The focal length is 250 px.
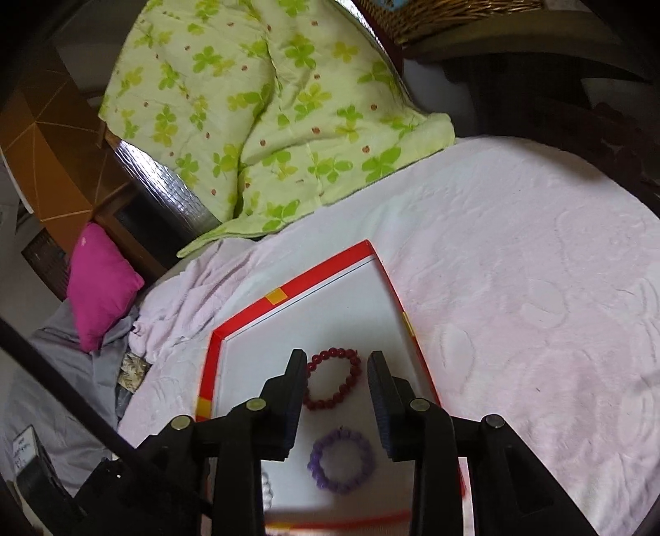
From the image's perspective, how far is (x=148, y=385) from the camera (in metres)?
0.45

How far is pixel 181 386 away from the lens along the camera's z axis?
368 mm

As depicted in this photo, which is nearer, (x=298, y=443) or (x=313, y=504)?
(x=313, y=504)

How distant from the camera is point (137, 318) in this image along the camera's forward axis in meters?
0.59

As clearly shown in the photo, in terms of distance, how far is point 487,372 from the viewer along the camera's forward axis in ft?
0.53

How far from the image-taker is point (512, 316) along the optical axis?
0.18 meters

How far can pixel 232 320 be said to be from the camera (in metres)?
0.34

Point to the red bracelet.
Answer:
[333,383]

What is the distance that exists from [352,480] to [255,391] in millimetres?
153

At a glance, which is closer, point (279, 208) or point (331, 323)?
point (331, 323)

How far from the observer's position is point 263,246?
53.1 cm

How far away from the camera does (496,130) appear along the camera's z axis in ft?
2.08

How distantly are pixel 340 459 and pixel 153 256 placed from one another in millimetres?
969

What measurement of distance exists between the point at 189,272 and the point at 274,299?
0.961ft

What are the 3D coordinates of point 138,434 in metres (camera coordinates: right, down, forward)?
(-0.419, 0.307, 0.353)

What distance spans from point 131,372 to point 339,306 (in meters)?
0.65

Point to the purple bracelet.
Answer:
(342, 459)

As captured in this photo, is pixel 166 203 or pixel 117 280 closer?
pixel 117 280

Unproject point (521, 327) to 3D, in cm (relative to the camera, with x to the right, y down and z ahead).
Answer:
(15.5, 3.0, 16.7)
